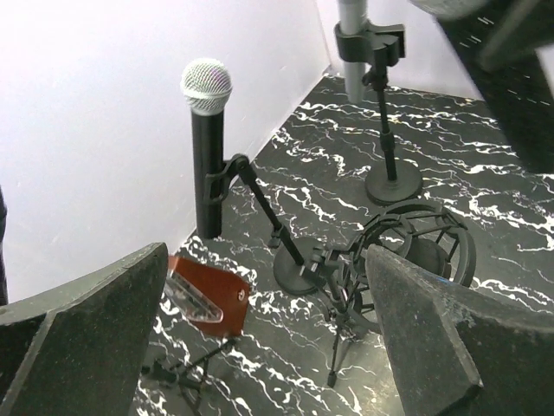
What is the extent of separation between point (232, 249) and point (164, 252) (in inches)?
23.23

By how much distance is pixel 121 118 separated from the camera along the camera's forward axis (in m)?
0.601

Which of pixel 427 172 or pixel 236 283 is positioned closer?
pixel 236 283

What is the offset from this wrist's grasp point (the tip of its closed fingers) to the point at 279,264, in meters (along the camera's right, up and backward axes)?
(0.018, -0.086, -0.505)

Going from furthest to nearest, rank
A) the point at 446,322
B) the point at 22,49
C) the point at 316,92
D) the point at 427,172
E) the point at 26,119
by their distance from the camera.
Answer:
the point at 316,92 → the point at 427,172 → the point at 26,119 → the point at 22,49 → the point at 446,322

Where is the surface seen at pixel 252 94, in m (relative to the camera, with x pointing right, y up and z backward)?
(-0.043, 0.274, -0.803)

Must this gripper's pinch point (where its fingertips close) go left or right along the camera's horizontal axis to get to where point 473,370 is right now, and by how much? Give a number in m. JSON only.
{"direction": "right", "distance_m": 0.046}

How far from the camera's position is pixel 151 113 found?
63.8cm

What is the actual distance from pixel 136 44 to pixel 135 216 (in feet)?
1.047

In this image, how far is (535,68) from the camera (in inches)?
8.41

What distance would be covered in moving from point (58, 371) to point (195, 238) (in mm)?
728

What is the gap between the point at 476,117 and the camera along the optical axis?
69.8 cm

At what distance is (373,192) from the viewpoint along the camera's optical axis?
672 millimetres

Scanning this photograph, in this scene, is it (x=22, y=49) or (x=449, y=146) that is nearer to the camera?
(x=22, y=49)

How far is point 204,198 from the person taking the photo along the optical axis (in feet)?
1.384

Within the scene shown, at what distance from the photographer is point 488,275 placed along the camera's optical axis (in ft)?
1.732

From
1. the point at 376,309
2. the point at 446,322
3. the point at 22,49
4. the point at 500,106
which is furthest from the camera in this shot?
the point at 22,49

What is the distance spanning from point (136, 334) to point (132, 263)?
0.024 m

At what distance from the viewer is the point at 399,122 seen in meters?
0.764

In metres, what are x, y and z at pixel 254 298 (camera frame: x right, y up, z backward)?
(-0.032, -0.168, -0.652)

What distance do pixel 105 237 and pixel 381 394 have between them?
0.555m

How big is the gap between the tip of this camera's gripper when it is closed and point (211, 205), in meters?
0.294

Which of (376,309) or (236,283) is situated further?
(236,283)

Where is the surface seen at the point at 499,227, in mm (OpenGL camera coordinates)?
(384, -28, -561)

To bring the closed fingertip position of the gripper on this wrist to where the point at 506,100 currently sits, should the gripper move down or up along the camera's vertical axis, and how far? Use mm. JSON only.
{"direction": "up", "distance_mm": 96}

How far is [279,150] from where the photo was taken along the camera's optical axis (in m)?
0.852

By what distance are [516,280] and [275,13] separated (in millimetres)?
710
